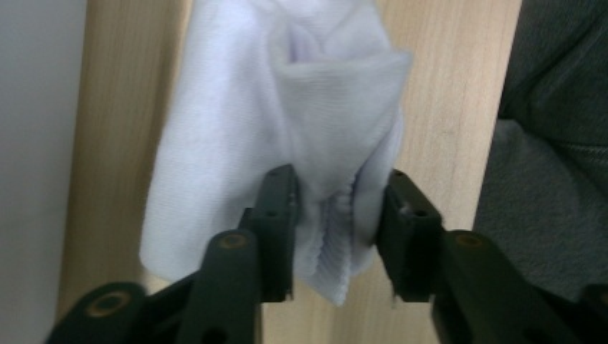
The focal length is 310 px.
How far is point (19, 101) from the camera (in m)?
0.086
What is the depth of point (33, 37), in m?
0.089
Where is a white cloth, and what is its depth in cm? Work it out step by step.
Location: (307, 48)
Endpoints: (167, 124), (394, 158)
Apparent size = sqrt((394 - 167)^2 + (158 - 124)^2) = 230 px
Real size ≈ 6.9 cm
Depth = focal length * real size / apparent size = 310 * 6.9 / 230 = 9.3 cm
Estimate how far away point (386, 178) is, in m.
0.093
